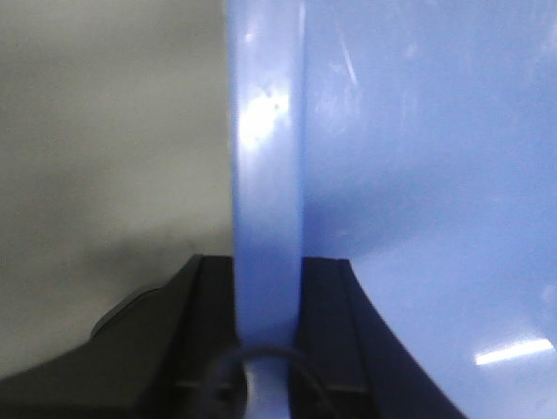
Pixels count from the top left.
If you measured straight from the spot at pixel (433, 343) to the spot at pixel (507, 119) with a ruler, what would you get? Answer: That's roughly 81 mm.
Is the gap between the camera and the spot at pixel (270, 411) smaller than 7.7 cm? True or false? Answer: false
